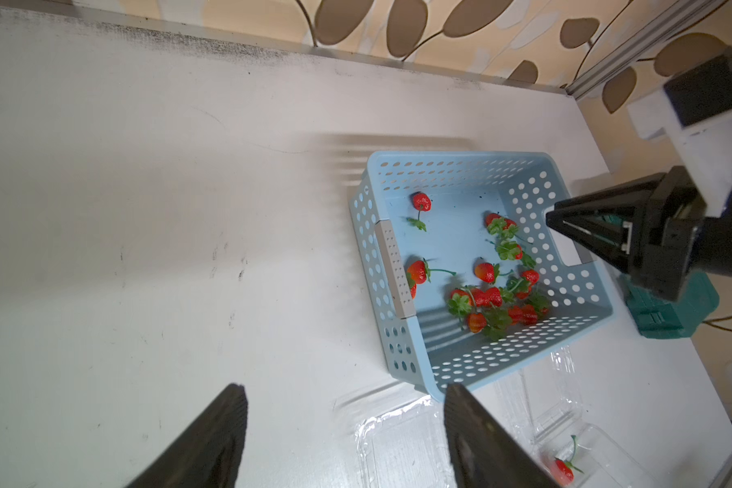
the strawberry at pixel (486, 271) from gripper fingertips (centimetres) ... 33
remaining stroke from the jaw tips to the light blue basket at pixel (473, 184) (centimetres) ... 32
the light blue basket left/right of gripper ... right
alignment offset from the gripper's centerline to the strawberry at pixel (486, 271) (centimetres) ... 19 to the right, 11 down
